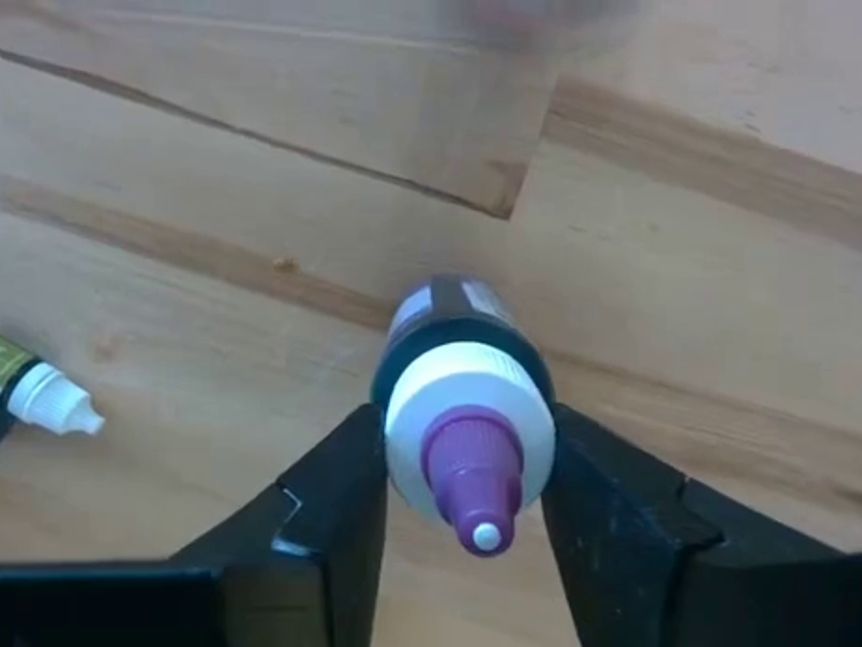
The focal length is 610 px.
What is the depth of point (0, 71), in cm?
17.7
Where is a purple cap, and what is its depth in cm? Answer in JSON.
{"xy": [471, 444], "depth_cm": 8.6}
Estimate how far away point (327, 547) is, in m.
0.060
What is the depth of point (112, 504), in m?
0.204
